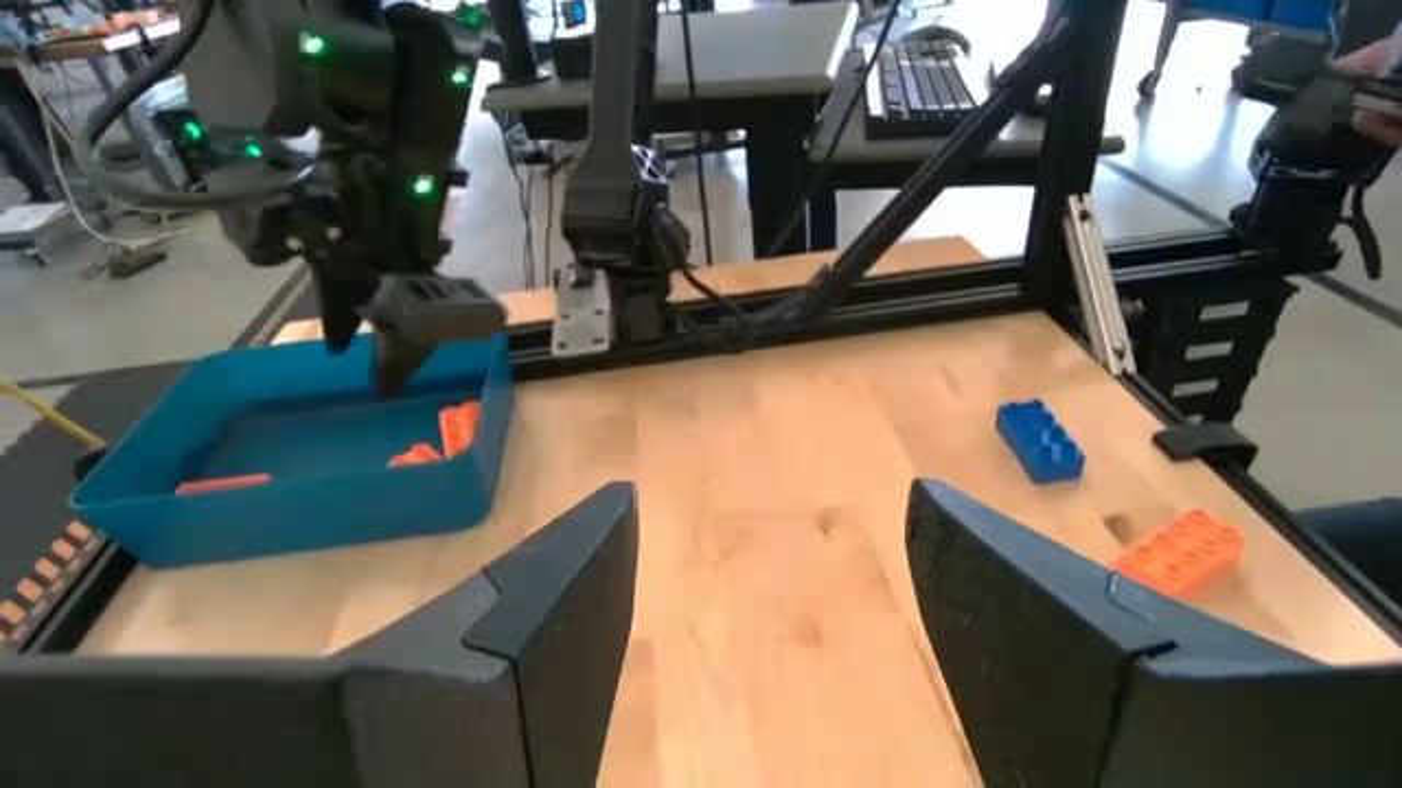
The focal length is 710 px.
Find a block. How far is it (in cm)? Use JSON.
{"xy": [1039, 441], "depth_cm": 46.7}
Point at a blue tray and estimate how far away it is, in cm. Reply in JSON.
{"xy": [274, 412], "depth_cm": 59.3}
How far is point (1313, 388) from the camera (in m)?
1.788
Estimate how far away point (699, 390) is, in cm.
58.4
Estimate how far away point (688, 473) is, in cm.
50.2
